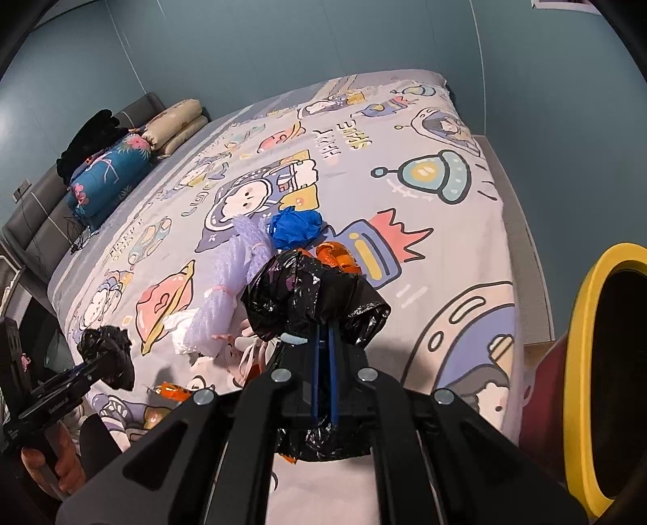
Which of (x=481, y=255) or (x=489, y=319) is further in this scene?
(x=481, y=255)

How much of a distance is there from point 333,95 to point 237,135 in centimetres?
42.8

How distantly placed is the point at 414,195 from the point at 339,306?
0.278 metres

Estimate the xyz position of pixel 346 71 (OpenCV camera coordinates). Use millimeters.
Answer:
(145, -1215, 1224)

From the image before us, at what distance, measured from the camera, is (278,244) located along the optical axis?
33.7 centimetres

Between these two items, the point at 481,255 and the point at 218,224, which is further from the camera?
the point at 218,224

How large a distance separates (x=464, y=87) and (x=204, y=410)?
1745mm

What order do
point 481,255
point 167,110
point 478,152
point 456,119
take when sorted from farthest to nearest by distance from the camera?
point 167,110, point 456,119, point 478,152, point 481,255

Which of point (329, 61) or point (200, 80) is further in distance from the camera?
point (200, 80)

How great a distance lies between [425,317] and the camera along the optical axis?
0.721 feet

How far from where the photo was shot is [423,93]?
63.5cm

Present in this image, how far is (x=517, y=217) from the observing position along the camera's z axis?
2.614 feet

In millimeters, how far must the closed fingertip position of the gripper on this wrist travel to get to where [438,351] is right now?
127

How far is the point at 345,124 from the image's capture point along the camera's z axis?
1.937 ft

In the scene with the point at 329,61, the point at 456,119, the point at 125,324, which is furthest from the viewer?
the point at 329,61

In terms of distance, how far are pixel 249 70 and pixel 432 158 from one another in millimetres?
1691

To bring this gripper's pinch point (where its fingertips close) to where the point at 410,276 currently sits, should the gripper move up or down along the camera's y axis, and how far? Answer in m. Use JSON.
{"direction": "up", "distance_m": 0.022}

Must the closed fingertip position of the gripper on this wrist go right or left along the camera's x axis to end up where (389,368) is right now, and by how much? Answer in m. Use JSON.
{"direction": "right", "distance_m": 0.057}

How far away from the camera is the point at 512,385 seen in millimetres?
150

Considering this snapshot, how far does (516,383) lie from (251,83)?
79.97 inches

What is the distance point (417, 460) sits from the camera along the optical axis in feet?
0.139

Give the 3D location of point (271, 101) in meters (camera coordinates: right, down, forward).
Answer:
(-0.339, -1.052, 1.341)

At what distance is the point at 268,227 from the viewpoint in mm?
381

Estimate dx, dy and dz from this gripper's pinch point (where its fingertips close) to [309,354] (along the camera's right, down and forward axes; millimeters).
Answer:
(-7, 0, -35)

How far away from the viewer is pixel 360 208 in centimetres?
35.2

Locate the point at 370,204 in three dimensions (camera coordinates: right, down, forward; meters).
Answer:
(0.068, -0.086, 0.352)

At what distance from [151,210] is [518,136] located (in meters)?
1.509
